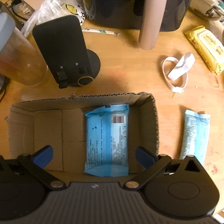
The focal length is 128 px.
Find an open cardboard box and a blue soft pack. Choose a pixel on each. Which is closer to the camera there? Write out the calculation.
Open cardboard box: pixel (46, 131), depth ≈ 24.3 cm
Blue soft pack: pixel (106, 140), depth ≈ 21.2 cm
Depths: 21.2 < 24.3
Answer: blue soft pack
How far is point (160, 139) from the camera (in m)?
0.226
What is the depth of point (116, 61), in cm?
24.8
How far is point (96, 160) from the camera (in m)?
0.211
